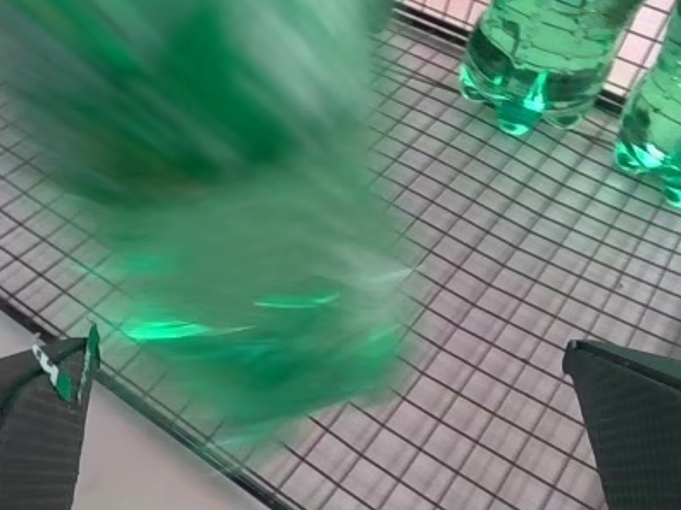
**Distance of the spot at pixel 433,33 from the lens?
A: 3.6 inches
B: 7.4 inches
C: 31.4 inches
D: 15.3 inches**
D: 15.3 inches

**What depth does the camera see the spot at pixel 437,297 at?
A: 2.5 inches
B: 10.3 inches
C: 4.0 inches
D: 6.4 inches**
B: 10.3 inches

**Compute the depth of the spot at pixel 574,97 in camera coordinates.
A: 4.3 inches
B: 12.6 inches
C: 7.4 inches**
B: 12.6 inches

